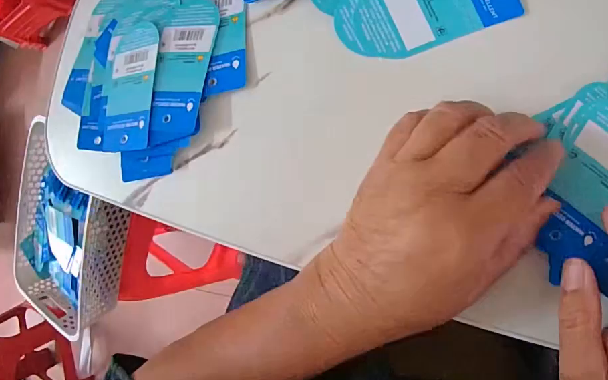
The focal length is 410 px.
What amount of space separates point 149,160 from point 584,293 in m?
0.275

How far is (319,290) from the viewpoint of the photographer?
0.201 m

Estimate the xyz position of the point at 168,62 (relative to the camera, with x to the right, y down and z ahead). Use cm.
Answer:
(-9.5, -8.8, 26.3)

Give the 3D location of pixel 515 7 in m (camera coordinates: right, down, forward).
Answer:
(0.113, -0.109, 0.197)

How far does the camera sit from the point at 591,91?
0.598 feet

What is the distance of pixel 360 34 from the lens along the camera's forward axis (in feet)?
0.740

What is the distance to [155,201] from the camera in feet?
0.927

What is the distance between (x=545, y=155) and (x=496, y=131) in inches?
1.32

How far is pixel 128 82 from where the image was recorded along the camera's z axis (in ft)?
0.891

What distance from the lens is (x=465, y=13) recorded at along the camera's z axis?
20.6cm

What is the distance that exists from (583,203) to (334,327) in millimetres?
147

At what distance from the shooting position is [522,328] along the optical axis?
0.197m

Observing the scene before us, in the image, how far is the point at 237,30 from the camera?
0.255 m

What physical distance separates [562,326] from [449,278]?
0.218 ft

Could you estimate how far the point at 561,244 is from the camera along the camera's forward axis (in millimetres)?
186

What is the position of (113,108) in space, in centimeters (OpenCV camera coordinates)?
(-14.1, -6.2, 27.6)
